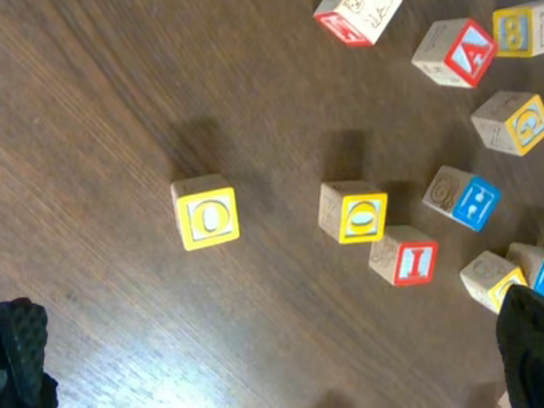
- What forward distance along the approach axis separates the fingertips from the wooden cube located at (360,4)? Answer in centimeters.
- Still 17 cm.
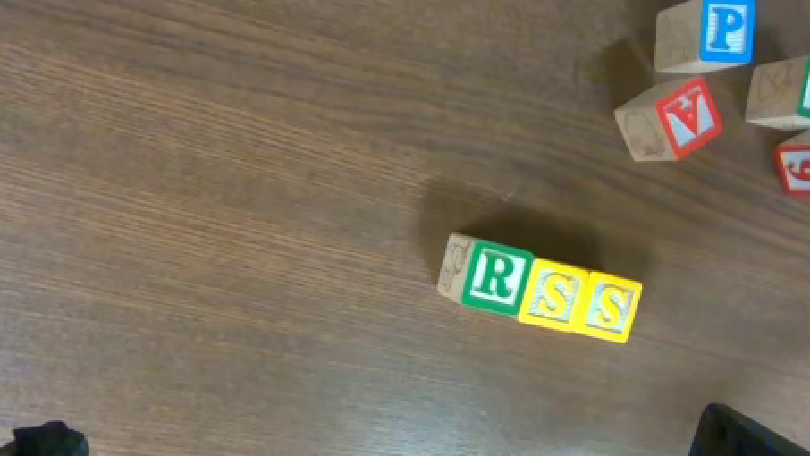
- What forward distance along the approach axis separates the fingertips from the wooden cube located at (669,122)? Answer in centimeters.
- Still 20 cm.
